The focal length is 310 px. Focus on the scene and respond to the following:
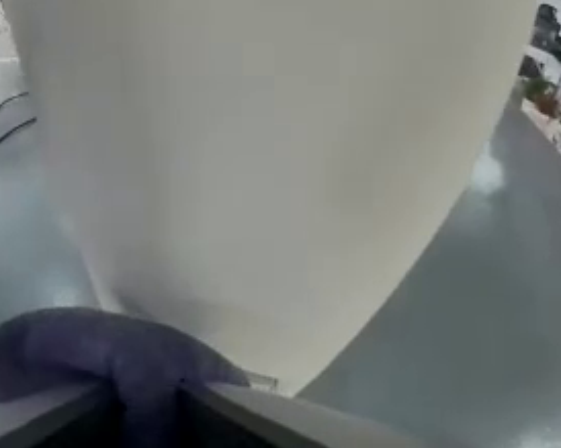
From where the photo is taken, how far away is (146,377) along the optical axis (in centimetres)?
8.9

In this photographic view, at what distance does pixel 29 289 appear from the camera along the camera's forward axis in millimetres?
286

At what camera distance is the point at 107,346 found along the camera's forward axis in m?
0.090

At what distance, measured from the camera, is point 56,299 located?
29.0 centimetres

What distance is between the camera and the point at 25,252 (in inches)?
12.71

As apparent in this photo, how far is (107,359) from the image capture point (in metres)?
0.088

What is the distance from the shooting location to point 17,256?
0.314 metres

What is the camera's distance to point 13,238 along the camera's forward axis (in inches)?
13.16

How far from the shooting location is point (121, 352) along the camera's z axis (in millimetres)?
90
